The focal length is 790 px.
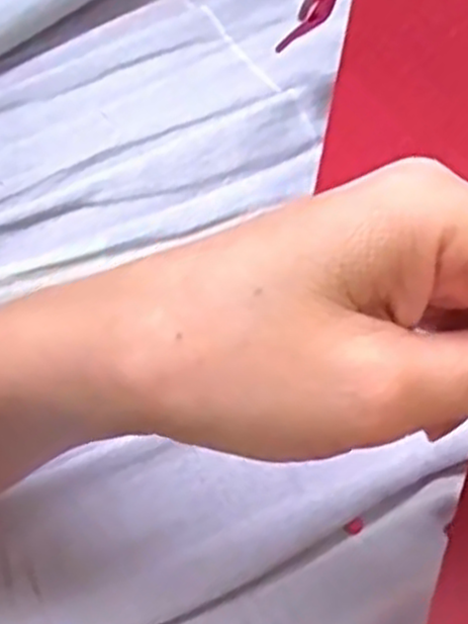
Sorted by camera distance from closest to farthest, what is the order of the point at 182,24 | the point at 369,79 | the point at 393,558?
1. the point at 393,558
2. the point at 369,79
3. the point at 182,24

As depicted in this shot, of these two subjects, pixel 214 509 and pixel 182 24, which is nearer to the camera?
pixel 214 509

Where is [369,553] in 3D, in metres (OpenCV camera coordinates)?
(0.042, 0.074, 0.259)

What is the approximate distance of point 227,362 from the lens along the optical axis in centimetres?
15.0

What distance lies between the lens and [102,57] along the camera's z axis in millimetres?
353

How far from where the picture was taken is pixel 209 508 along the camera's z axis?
0.266 m

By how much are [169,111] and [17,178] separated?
0.227 ft

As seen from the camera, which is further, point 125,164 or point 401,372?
point 125,164

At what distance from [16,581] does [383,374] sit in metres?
0.157

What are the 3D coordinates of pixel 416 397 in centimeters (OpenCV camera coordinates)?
(3.5, 1.6, 15.2)

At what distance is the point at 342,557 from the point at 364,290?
13.2cm

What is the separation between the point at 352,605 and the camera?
253 millimetres

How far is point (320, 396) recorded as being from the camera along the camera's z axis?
5.85 inches

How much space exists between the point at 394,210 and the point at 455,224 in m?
0.012

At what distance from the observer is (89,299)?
0.167 m

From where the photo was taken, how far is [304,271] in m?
0.152

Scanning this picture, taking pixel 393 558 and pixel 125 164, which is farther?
pixel 125 164

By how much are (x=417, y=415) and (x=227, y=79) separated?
236mm

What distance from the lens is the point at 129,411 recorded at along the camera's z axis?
0.160m

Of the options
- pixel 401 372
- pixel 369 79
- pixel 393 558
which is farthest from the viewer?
pixel 369 79

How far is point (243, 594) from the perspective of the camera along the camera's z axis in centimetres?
25.4

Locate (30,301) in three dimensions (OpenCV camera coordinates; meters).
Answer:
(-0.044, -0.003, 0.179)

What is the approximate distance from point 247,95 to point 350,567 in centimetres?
19.7
